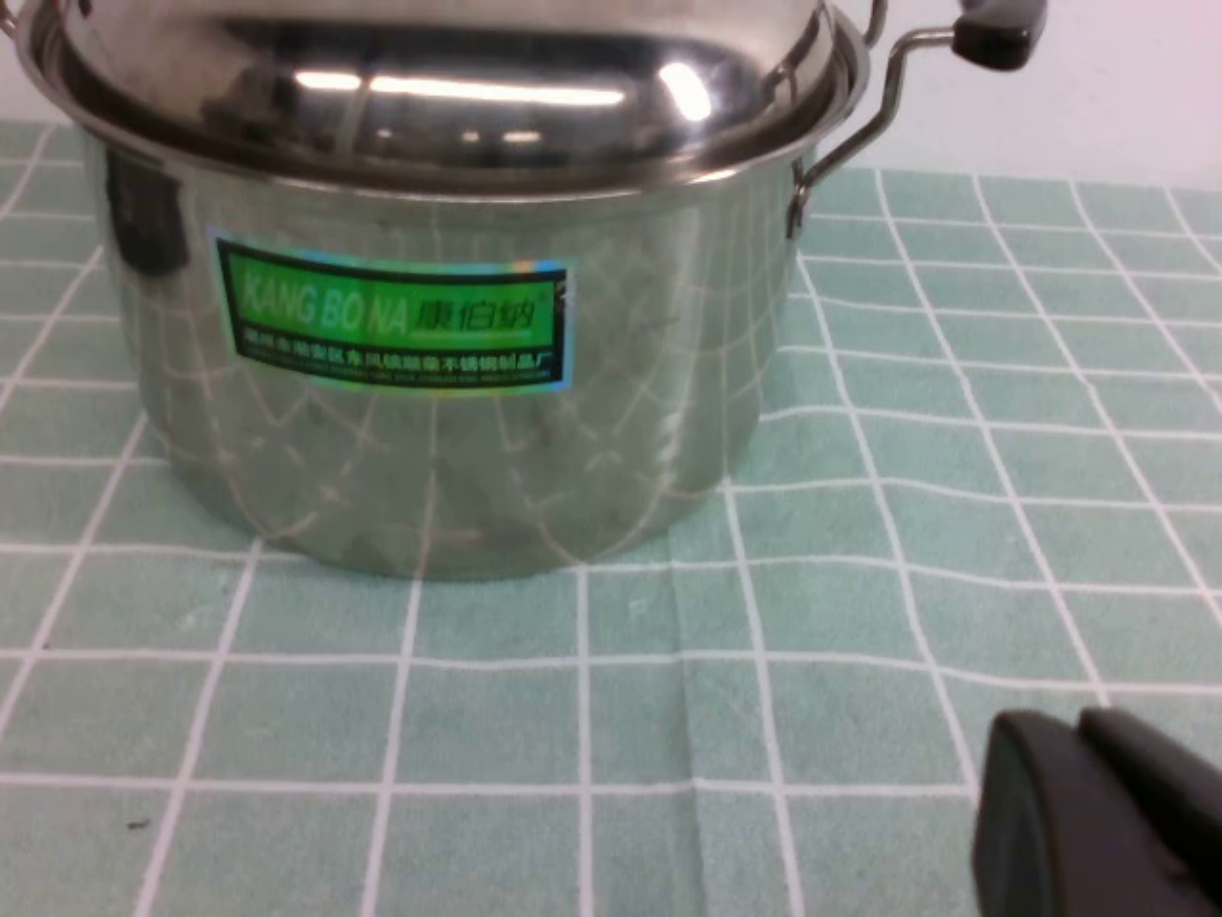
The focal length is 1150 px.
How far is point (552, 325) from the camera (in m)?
0.284
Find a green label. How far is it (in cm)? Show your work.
Location: (392, 316)
Opposite edges: (227, 307), (564, 332)
Size in pixels = sqrt((564 - 227)**2 + (332 - 307)**2) = 338 px
True size ~ 8.1 cm
Distance from the camera = focal length * true size / size in pixels = 1150 * 8.1 / 338 = 27.6 cm
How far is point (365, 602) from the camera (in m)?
0.328
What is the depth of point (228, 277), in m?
0.275
